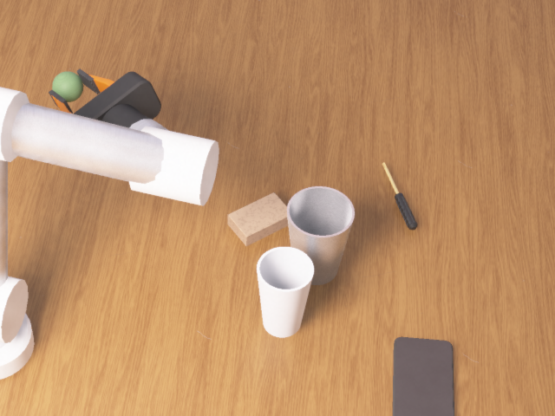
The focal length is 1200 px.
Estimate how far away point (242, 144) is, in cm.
173.6
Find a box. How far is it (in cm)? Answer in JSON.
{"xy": [258, 219], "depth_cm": 161.4}
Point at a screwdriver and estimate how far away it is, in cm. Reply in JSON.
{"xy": [402, 204], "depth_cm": 165.3}
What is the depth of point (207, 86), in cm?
181.4
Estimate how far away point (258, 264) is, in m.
1.45
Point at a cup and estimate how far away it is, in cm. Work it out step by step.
Position in the image: (284, 276)
Edge pixels: (259, 292), (308, 292)
Span in pixels = 308 - 259 = 49 px
Actual span: about 5.9 cm
Distance from the camera = focal length * actual span / span in pixels = 1200 * 5.9 / 49 = 144.5 cm
